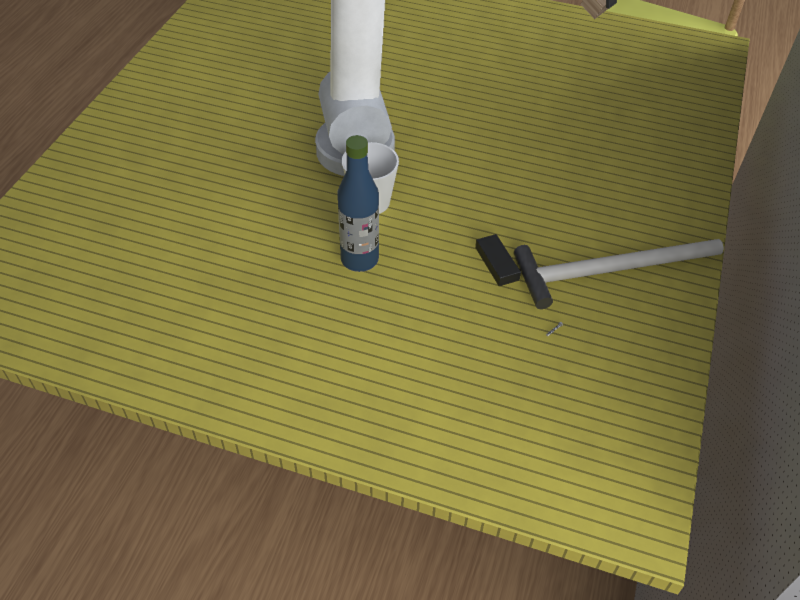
I'd like to know the distance between the box near x=497, y=260 and the spot at pixel x=385, y=8.
0.76 metres.
I'd like to know the distance between the spot at pixel x=265, y=551 and the hammer near x=602, y=265.
1.05 metres.
I'd like to know the distance between the bottle near x=358, y=209 and the spot at pixel x=150, y=350.
0.36 metres.
I'd like to know the distance between the spot at pixel x=367, y=204 and the spot at pixel x=321, y=90.
0.32 metres.
I'd like to know the distance between the spot at pixel x=237, y=152 and the spot at pixel x=522, y=249.
0.54 metres.
